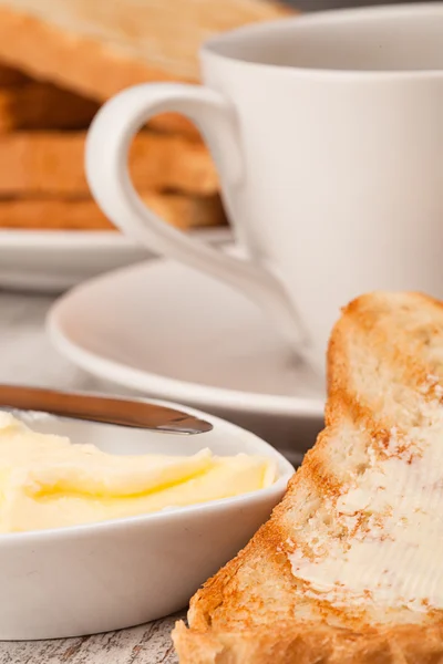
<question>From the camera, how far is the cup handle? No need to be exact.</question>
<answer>The camera is 0.44 meters from the cup handle.</answer>
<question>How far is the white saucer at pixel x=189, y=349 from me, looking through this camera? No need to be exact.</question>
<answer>Maybe 0.47 meters.</answer>
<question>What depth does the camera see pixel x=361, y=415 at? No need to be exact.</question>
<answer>The camera is 0.37 meters from pixel x=361, y=415.</answer>
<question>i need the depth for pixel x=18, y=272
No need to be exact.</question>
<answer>It's 0.57 meters away.</answer>
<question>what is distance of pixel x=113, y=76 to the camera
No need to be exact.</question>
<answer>0.58 meters, roughly.</answer>
